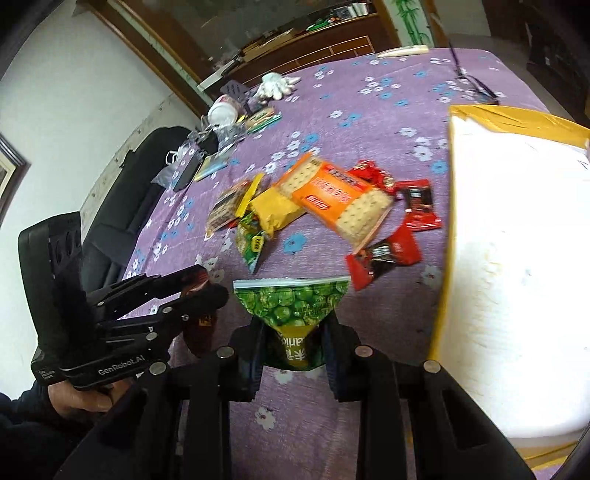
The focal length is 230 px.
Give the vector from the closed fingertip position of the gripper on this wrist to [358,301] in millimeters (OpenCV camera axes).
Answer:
(53, 7, 53)

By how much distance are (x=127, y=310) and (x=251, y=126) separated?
43.8 cm

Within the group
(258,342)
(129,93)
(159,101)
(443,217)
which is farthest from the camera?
(159,101)

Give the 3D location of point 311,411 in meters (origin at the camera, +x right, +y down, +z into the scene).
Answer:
(0.014, 0.131, 0.150)

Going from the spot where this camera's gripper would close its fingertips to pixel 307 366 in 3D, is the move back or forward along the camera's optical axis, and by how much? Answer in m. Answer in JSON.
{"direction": "back", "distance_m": 0.035}

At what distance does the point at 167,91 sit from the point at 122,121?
50.4cm

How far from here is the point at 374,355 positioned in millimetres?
73

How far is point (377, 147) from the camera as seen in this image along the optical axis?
256mm

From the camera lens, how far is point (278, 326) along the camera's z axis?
9.3 cm

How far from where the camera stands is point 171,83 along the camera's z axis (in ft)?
3.832

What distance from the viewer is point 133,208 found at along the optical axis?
1112 millimetres

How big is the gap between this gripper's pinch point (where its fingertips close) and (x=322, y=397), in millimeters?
88

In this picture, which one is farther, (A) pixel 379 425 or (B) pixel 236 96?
(B) pixel 236 96

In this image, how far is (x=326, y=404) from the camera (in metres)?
0.148

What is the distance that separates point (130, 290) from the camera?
0.160 meters

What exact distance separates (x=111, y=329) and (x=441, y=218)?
0.899 feet

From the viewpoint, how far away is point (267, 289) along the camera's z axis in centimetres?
9.9

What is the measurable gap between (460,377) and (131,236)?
1456 mm

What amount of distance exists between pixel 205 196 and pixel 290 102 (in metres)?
0.297

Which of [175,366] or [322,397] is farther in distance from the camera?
[175,366]

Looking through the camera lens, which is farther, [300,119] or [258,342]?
[300,119]

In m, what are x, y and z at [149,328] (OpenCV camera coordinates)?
(-0.090, 0.049, 0.114)

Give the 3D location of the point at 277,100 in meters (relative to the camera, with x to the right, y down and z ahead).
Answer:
(-0.043, -0.382, 0.495)

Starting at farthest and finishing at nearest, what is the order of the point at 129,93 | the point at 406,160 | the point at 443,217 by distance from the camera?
the point at 129,93 → the point at 406,160 → the point at 443,217

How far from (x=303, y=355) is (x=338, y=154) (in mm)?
265

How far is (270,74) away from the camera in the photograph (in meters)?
0.540

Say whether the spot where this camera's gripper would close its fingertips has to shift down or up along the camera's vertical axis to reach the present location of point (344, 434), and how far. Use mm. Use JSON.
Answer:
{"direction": "down", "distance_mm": 105}
